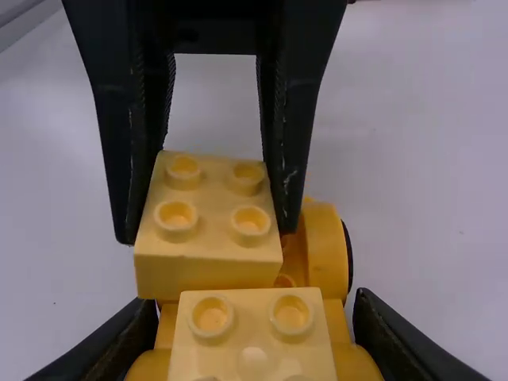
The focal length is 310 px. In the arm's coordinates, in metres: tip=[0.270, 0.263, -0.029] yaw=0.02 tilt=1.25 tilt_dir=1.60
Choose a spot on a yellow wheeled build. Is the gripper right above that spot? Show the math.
Yellow wheeled build: at (327, 247)
Where the gripper would land: (257, 308)
Gap right in the image ≈ 0.021 m
Gap up in the image ≈ 0.010 m
Image right, in the arm's axes = (cos(yaw), sin(yaw)) = (cos(0.02), sin(0.02)) = (1.000, 0.020)
Image up, in the arm's axes = (-sin(yaw), cos(yaw)) = (-0.020, 1.000)
Move = gap right × image right + gap up × image up = 0.021 × (1.000, 0.020) + 0.010 × (-0.020, 1.000) = (0.021, 0.010) m
Target = tip + move = (0.270, 0.263) + (0.021, 0.010) = (0.291, 0.273) m
Length of the move = √(0.021² + 0.010²) = 0.023 m
Lined up (within 0.02 m)? 0.023 ≥ 0.02, so no
